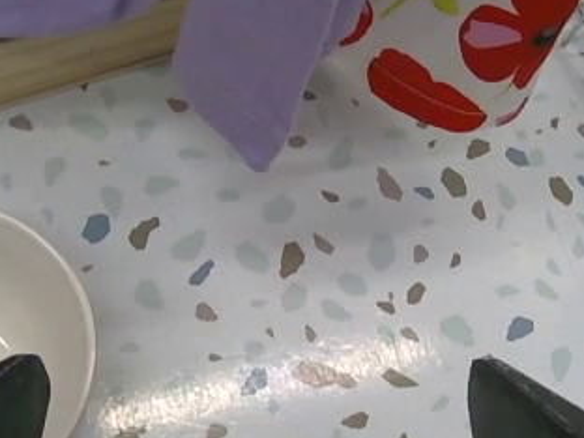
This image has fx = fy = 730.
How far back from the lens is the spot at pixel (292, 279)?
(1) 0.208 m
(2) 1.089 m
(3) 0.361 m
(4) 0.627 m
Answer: (3) 0.361 m
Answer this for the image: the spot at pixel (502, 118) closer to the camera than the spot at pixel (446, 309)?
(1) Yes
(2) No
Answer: (1) Yes
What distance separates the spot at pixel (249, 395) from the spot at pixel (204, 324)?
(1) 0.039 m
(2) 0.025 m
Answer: (1) 0.039 m
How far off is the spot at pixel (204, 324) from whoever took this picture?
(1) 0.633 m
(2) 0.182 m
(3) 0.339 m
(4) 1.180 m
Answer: (3) 0.339 m
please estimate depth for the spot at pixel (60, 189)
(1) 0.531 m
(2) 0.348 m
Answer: (2) 0.348 m
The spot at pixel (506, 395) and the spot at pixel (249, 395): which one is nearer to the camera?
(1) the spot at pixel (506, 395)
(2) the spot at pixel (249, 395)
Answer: (1) the spot at pixel (506, 395)
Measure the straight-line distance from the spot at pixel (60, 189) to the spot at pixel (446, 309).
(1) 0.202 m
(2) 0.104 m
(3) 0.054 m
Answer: (1) 0.202 m
